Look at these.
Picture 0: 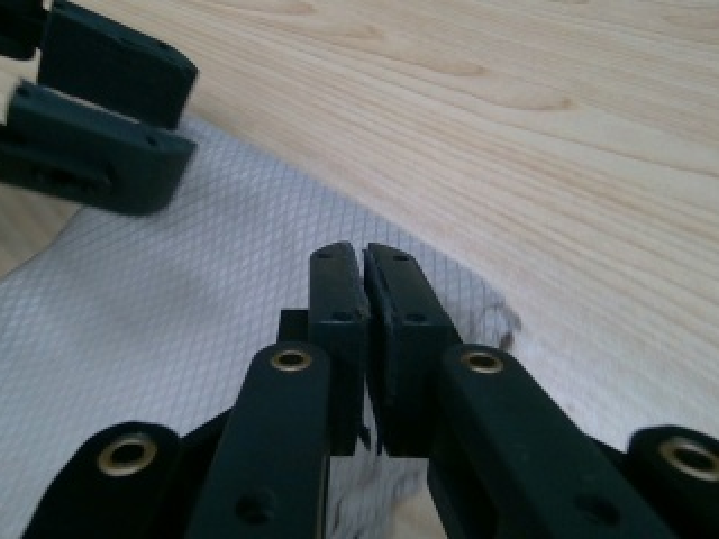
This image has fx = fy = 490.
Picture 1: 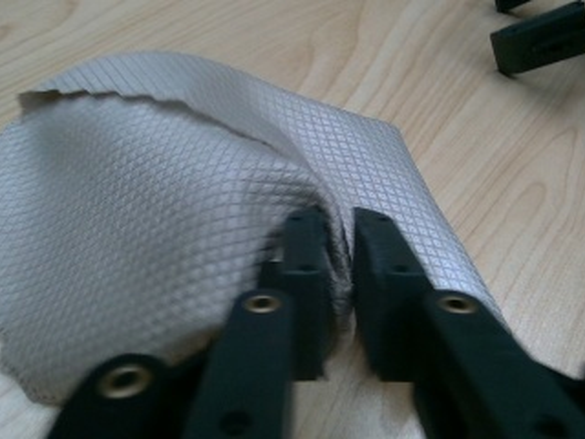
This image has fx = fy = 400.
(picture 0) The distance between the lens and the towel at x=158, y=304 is 13.9 centimetres.
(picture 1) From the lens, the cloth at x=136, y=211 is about 9.7 centimetres away.
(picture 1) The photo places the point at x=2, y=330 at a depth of 9.8 centimetres.
